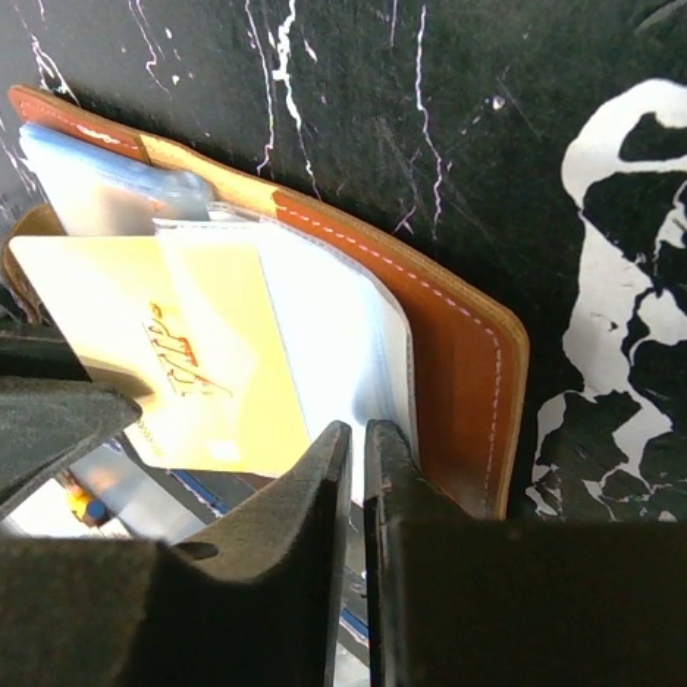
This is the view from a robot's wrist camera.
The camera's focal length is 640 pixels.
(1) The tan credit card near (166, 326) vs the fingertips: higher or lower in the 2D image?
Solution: Higher
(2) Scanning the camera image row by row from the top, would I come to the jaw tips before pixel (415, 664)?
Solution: Yes
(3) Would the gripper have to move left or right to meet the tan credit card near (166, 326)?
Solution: Left
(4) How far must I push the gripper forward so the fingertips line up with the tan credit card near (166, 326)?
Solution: 1.8 cm
